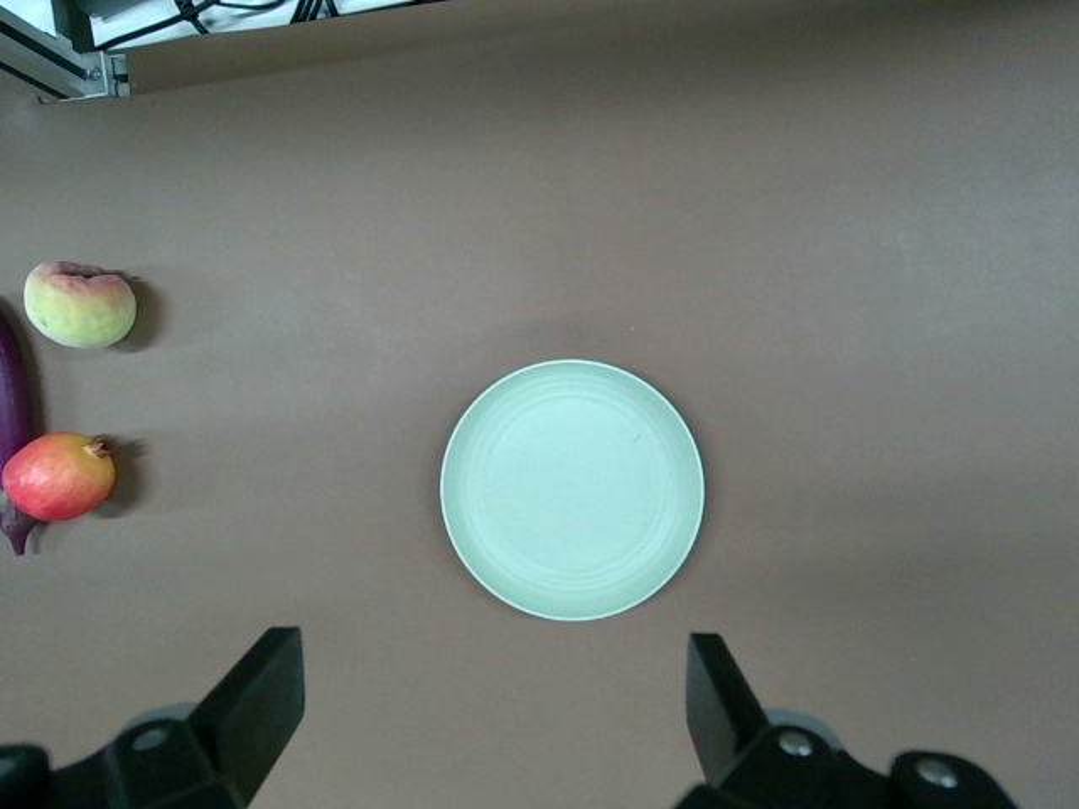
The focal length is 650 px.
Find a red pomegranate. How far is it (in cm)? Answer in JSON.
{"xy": [59, 479], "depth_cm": 55.9}
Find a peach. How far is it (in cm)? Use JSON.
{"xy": [80, 305], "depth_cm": 54.6}
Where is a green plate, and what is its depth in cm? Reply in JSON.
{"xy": [572, 489], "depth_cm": 57.8}
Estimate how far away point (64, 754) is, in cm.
63.7
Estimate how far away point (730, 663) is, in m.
0.131
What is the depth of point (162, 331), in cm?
61.0
